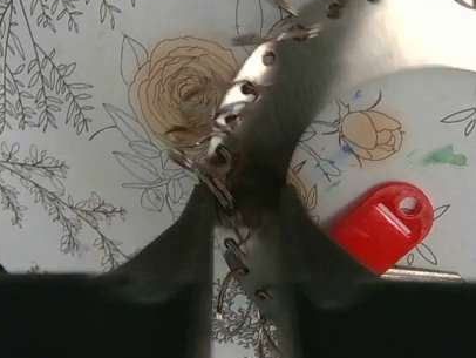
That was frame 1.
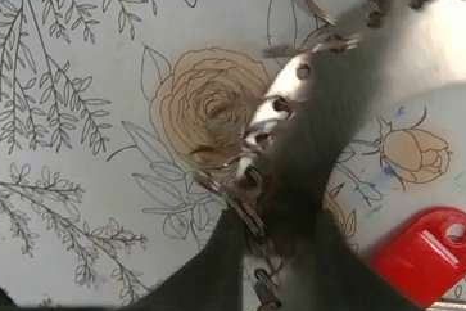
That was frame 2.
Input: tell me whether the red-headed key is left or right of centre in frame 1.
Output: right
